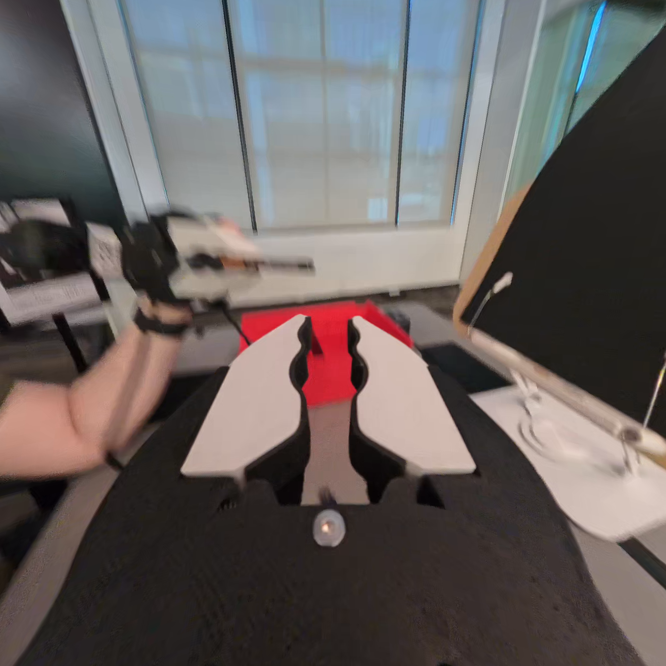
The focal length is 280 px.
please estimate depth for the flat red tray at (331, 382)
(Unit: feet) Format: JSON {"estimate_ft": 1.5}
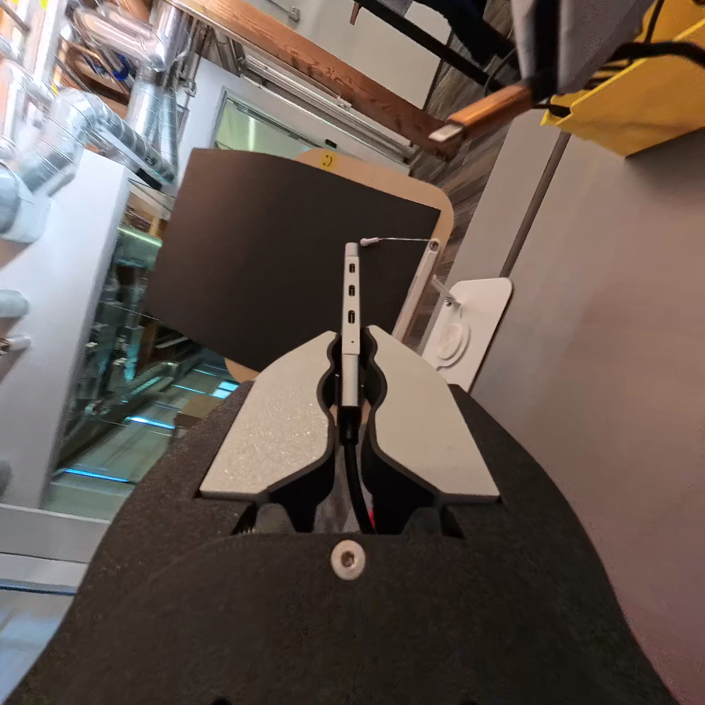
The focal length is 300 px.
please estimate depth for the grey hub at (351, 305)
(Unit: feet) Format: JSON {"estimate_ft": 0.4}
